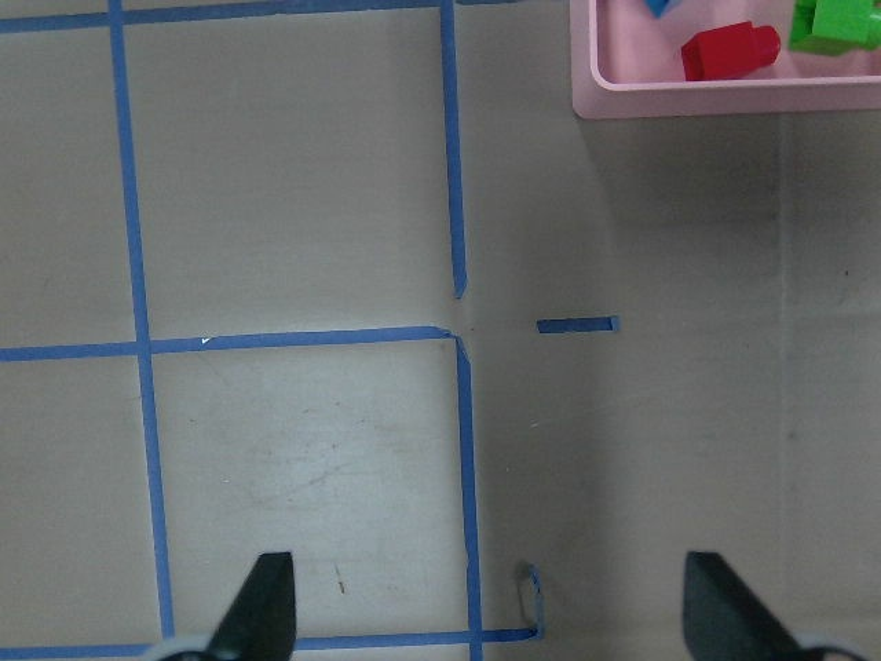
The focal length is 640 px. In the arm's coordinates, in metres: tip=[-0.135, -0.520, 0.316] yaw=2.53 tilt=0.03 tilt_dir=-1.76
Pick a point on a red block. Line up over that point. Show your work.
Red block: pixel (730, 51)
Where the gripper would land: (466, 376)
Offset right in the picture ≈ 0.179 m
Offset up in the picture ≈ 0.225 m
Picture right, in the arm's axes = (cos(yaw), sin(yaw)) = (cos(2.53), sin(2.53)) = (-0.819, 0.574)
Picture up, in the arm's axes = (-sin(yaw), cos(yaw)) = (-0.574, -0.819)
Move = offset right × picture right + offset up × picture up = 0.179 × (-0.819, 0.574) + 0.225 × (-0.574, -0.819) = (-0.276, -0.082) m
Target = tip + move = (-0.135, -0.520) + (-0.276, -0.082) = (-0.411, -0.602) m
Distance to move = √((-0.276)² + (-0.082)²) = 0.288 m
Lined up to begin with (within 0.02 m)? 0.288 ≥ 0.02, so no
